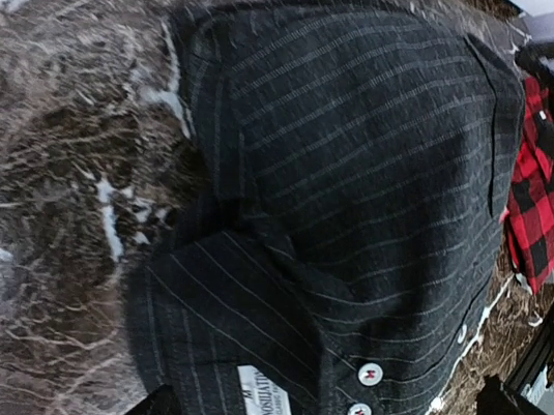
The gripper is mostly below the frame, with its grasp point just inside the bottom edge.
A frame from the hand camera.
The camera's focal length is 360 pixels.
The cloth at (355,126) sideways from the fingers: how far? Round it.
Right by 1cm.

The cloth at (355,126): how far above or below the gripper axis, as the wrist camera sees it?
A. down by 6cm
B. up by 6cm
B

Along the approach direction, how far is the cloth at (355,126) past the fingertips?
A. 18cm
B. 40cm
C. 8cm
C

